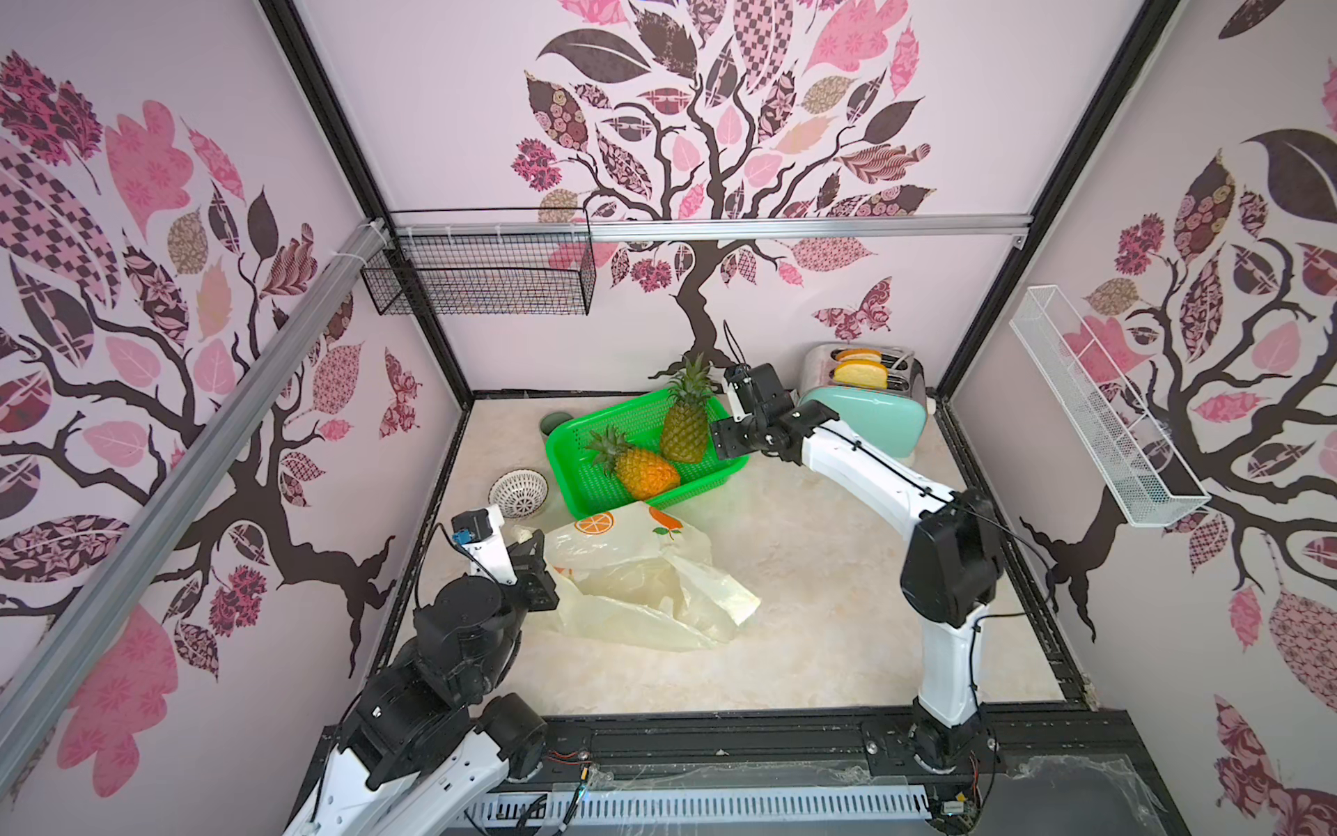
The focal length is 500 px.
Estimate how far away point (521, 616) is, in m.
0.575
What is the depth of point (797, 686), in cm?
81.5
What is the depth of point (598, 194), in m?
0.910
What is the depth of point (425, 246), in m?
0.937
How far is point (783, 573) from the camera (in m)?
0.934
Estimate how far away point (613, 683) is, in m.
0.822
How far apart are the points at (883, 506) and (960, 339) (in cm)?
78.5
